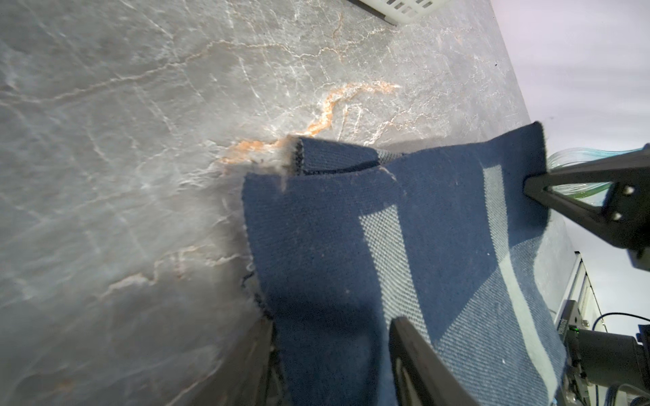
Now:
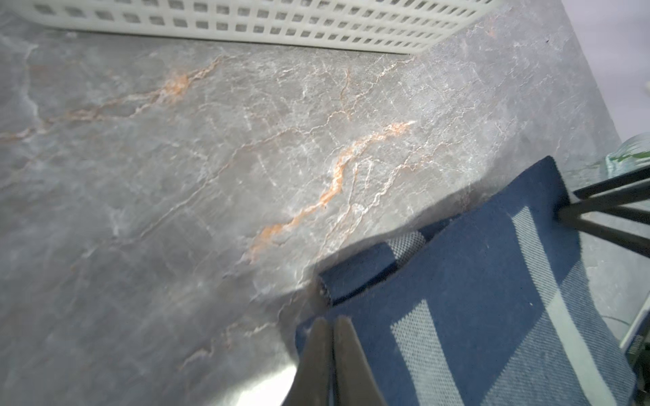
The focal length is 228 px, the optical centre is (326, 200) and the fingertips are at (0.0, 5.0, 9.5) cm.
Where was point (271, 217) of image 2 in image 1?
[251, 131]
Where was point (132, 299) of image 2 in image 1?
[25, 183]
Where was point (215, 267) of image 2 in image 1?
[170, 170]
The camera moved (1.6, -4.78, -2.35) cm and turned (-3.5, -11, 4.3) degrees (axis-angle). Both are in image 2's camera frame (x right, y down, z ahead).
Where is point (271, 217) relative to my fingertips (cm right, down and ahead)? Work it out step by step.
Same point in image 1: (251, 131)
Lens distortion: small
With the camera's turn undone = (251, 131) rotated by (3.5, 11, -4.3) degrees = (291, 123)
Parallax in y = 123 − 217 = -94 px
Pixels from centre = 123 − 200 = -77 px
Depth = (focal length × move down − pixels from centre × move ahead) / parallax = (228 × (-4.78) − (-77) × (-2.35)) / (-94) = (-1089.84 − 180.95) / (-94) = -1270.79 / (-94) = 13.5 cm
Right of the camera = (x − centre x) × depth / focal length = (271 − 326) × 13.5 / 228 = -3.3 cm
Down from the camera = (y − centre y) × depth / focal length = (217 − 200) × 13.5 / 228 = 1.0 cm
Offset = (right, down, depth) − fingertips = (-3.3, 1.0, 13.5) − (0.0, 5.0, 9.5) = (-3.3, -4.0, 4.0) cm
Between the fingers? no
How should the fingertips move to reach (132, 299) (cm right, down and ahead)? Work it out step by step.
Same point in image 1: (25, 183)
Lens distortion: small
With the camera's turn undone = (25, 183) rotated by (3.5, 11, -4.3) degrees = (120, 190)
Parallax in y = 190 − 299 = -109 px
Pixels from centre = 190 − 200 = -10 px
Depth = (focal length × move down − pixels from centre × move ahead) / parallax = (228 × (-4.78) − (-10) × (-2.35)) / (-109) = (-1089.84 − 23.5) / (-109) = -1113.34 / (-109) = 10.2 cm
Right of the camera ≈ -8.7 cm
Down from the camera ≈ 4.2 cm
Offset = (right, down, depth) − fingertips = (-8.7, 4.2, 10.2) − (0.0, 5.0, 9.5) = (-8.7, -0.8, 0.7) cm
Between the fingers? no
